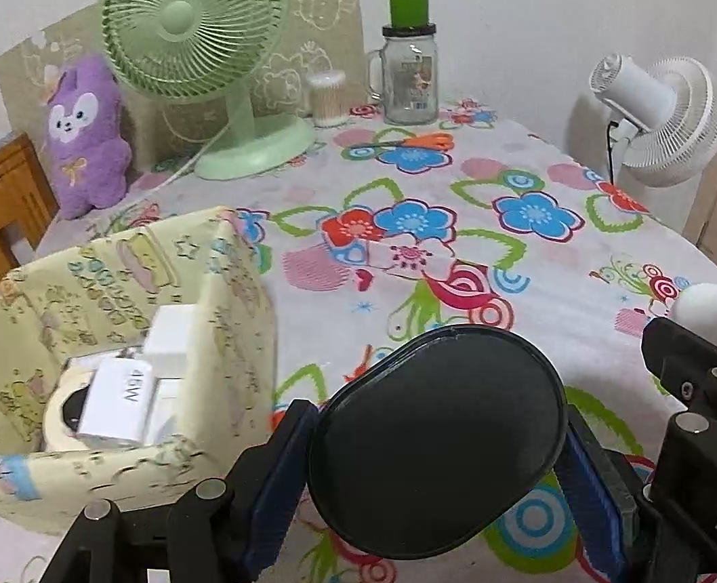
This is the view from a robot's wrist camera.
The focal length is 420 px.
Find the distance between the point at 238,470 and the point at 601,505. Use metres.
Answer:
0.078 m
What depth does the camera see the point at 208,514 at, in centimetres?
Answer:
7.0 cm
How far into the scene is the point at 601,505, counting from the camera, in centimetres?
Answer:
6.5 cm
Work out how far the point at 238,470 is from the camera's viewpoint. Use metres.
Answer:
0.086 m
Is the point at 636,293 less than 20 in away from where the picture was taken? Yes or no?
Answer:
yes
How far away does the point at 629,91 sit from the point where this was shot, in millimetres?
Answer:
547 mm
